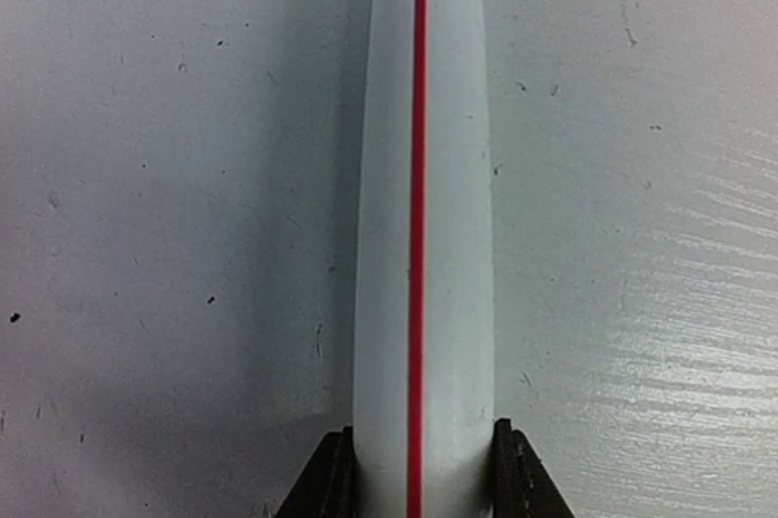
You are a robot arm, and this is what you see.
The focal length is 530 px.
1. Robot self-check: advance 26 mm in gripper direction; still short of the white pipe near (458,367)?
no
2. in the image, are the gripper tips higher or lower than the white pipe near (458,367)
lower
